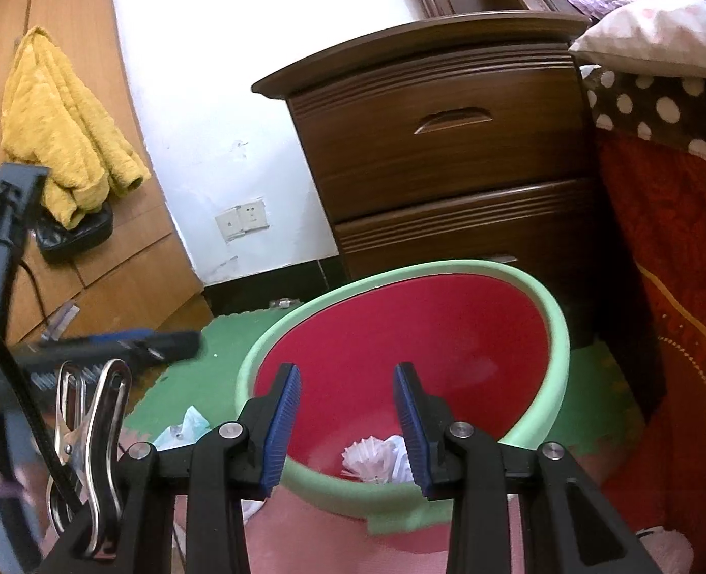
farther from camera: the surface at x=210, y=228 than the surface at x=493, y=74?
yes
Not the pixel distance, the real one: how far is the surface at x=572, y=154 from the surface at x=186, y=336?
461 mm
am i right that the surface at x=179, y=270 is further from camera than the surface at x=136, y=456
yes
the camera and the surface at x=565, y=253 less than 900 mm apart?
yes
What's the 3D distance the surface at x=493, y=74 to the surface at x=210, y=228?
887 mm
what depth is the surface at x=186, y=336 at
166 mm
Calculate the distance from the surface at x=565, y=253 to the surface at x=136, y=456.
489 mm
